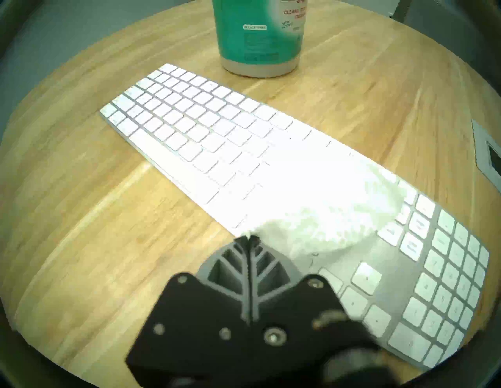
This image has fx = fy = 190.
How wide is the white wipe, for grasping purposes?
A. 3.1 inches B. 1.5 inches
A. 3.1 inches
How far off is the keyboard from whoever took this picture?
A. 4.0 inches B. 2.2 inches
A. 4.0 inches
